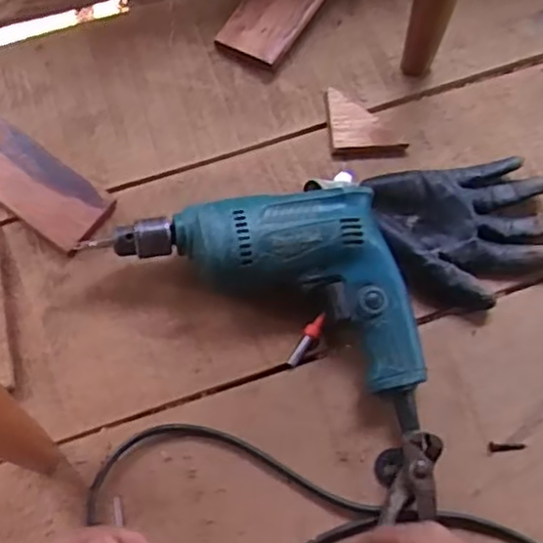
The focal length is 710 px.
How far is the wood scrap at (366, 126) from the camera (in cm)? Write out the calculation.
Edge pixels: (329, 143), (408, 143)
Real span: about 7.2 cm
Span in pixels = 408 - 329 = 79 px
Depth = focal length * real span / span in pixels = 710 * 7.2 / 79 = 64.7 cm
